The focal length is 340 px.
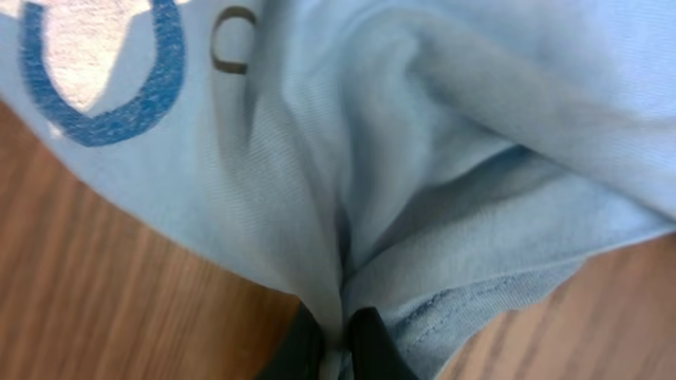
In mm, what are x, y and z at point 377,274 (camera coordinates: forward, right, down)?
(95, 12, 24)

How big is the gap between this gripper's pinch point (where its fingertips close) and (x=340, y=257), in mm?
16

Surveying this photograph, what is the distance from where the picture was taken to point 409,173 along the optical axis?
9.5 centimetres

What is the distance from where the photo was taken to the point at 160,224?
0.323ft

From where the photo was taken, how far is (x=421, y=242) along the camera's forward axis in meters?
0.094

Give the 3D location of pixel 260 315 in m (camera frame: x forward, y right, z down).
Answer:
(0.101, -0.022, 0.037)

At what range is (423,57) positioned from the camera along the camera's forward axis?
9.2 centimetres

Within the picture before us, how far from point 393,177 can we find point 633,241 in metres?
0.070

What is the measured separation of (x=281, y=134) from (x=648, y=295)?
0.113 metres

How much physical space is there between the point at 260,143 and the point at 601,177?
0.308 feet

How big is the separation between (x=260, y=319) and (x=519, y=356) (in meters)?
0.077

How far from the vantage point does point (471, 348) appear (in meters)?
0.100

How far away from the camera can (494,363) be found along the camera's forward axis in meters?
0.100

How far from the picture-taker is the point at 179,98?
0.095 m

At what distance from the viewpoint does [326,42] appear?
9.1 cm

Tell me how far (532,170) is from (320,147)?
0.059 meters

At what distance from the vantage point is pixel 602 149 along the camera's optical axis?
0.091 metres

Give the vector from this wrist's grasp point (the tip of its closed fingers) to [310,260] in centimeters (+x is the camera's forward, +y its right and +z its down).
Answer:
(0.2, -0.7, -1.5)

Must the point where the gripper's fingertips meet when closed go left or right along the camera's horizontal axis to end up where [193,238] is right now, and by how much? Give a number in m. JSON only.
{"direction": "left", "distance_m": 0.041}

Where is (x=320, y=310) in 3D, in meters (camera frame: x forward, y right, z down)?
(0.091, -0.004, 0.033)

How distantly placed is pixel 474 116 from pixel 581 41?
3.4 cm
